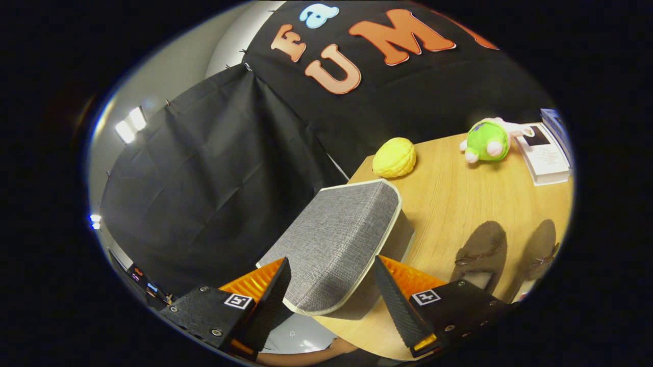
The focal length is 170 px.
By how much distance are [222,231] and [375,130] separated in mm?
1068

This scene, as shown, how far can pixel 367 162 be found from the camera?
81.8cm

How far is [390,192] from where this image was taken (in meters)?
0.268

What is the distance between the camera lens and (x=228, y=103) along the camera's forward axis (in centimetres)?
82.8

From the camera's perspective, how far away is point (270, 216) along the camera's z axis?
922 millimetres

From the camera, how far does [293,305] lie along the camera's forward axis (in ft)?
0.550

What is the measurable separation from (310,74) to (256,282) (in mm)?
1073

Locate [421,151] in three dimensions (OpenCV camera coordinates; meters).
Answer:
(0.351, -0.175, 0.572)

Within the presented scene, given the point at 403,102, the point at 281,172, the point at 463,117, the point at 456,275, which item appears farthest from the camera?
the point at 281,172

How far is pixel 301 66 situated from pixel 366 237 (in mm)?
1065

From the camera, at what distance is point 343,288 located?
0.190 meters

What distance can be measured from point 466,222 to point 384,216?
205mm

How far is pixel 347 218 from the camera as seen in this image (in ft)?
0.827

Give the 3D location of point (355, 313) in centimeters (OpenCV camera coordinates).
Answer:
(4.4, 25.3, 21.6)

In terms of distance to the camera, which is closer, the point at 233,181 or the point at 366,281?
the point at 366,281

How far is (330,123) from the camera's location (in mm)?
992

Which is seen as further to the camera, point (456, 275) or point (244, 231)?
point (244, 231)

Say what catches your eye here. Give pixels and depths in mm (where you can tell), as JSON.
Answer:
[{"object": "grey fabric storage box", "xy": [339, 244], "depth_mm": 217}, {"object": "light wooden table", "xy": [459, 204], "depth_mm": 309}, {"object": "white booklet", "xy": [546, 156]}, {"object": "yellow ridged toy", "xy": [394, 157], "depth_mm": 503}]
